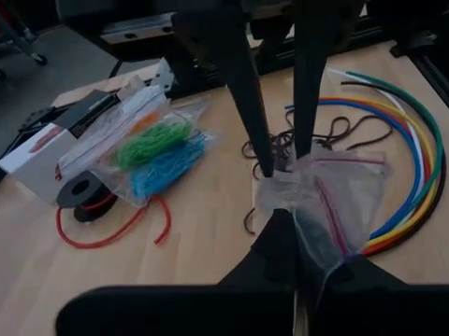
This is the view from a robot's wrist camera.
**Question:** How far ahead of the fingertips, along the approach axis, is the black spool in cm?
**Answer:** About 26.0 cm

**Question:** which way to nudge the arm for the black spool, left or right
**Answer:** Left

